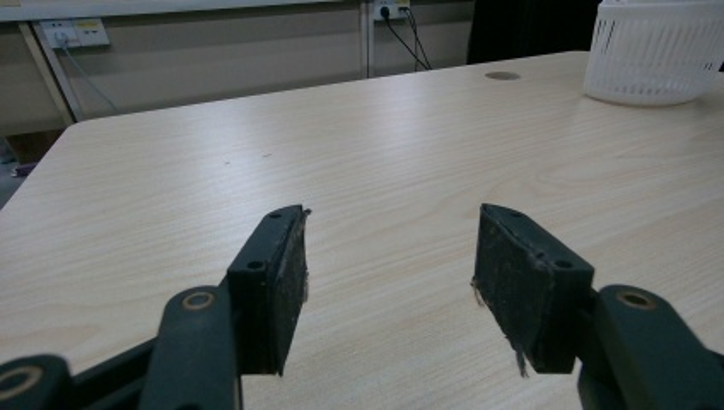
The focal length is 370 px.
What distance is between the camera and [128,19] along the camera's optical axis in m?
1.260

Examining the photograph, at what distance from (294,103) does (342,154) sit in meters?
0.171

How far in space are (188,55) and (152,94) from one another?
20.5 centimetres

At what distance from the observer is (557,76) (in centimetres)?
57.8

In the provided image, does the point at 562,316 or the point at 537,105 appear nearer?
the point at 562,316

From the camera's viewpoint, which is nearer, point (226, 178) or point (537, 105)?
point (226, 178)

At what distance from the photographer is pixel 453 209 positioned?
0.243 m

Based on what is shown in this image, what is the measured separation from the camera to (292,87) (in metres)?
1.571

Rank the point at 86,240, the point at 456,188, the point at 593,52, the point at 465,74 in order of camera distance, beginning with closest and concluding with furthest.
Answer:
1. the point at 86,240
2. the point at 456,188
3. the point at 593,52
4. the point at 465,74

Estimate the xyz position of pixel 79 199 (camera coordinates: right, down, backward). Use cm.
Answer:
(-19.8, -0.4, -25.9)

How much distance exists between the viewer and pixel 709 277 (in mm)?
185

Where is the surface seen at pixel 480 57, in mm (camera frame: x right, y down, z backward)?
(482, -589, -1476)

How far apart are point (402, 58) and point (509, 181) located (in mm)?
1606

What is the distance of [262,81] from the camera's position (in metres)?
1.504

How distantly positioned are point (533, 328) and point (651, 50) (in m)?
0.422

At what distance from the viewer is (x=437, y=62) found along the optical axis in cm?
181.1

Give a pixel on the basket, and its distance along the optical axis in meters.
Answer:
[658,52], 0.358 meters

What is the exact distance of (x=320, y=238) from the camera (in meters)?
0.216
